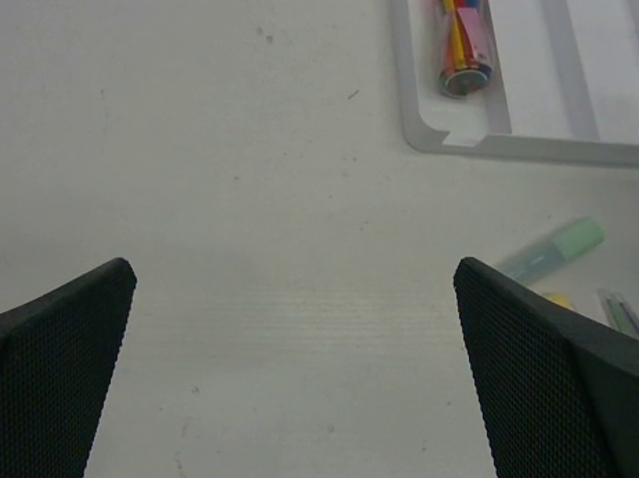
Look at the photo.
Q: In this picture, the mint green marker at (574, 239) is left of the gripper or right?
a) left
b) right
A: b
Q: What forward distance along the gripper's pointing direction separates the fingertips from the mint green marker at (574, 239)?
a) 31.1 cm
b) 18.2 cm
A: b
